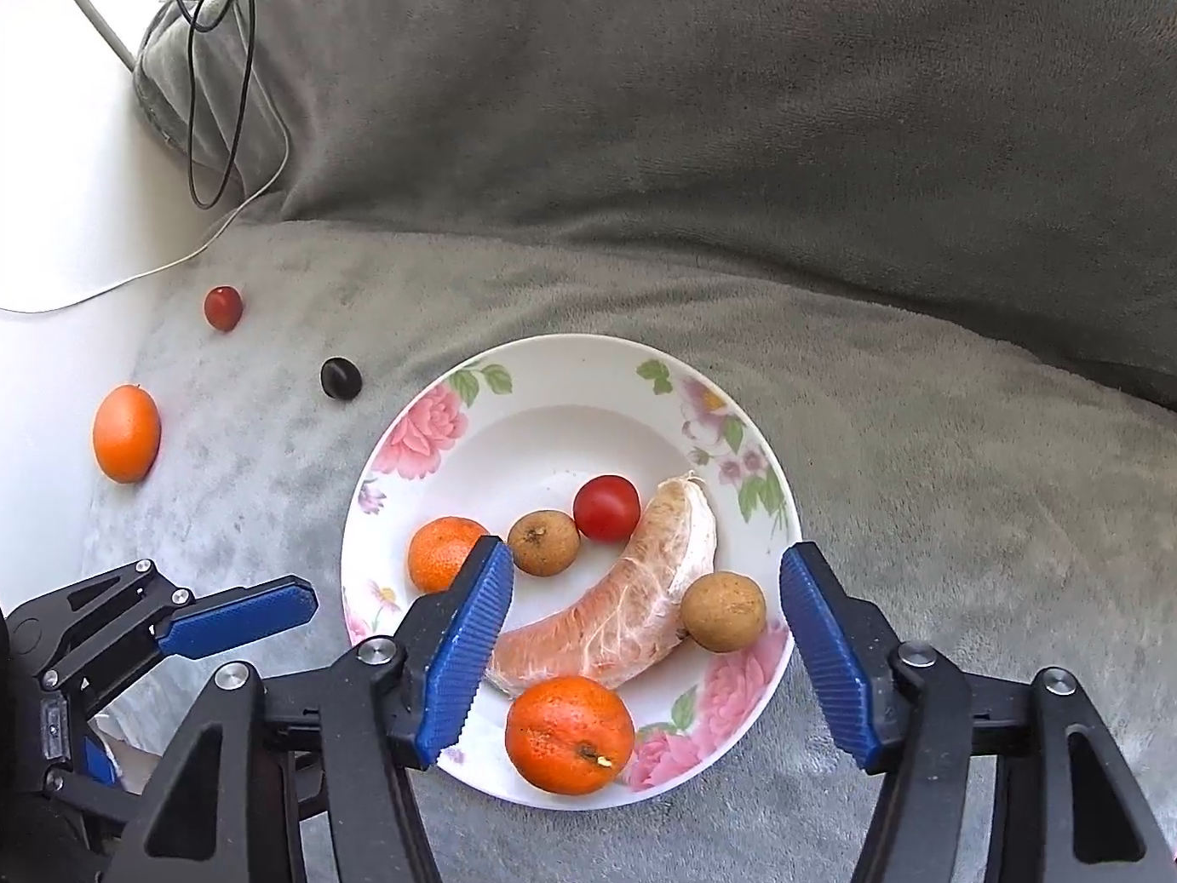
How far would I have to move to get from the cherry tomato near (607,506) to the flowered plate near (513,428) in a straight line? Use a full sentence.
The segment joining the cherry tomato near (607,506) and the flowered plate near (513,428) has a length of 0.056 metres.
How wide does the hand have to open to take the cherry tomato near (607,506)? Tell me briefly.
Measured across, the cherry tomato near (607,506) comes to 0.025 metres.
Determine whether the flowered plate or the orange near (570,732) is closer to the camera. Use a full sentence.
Of the two, the flowered plate and the orange near (570,732), the one nearest the camera is the orange.
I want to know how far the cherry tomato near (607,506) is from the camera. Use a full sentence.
The camera sees the cherry tomato near (607,506) at a depth of 0.186 metres.
